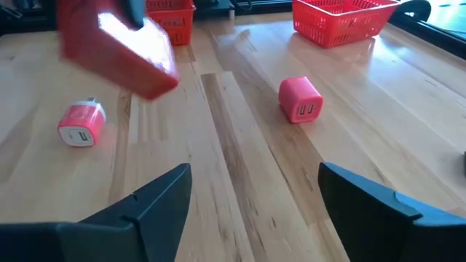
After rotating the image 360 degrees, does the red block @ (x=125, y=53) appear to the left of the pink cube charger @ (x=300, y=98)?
yes
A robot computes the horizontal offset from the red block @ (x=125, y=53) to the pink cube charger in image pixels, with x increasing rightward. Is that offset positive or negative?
positive
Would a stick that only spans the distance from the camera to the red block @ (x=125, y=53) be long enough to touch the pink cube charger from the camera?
no
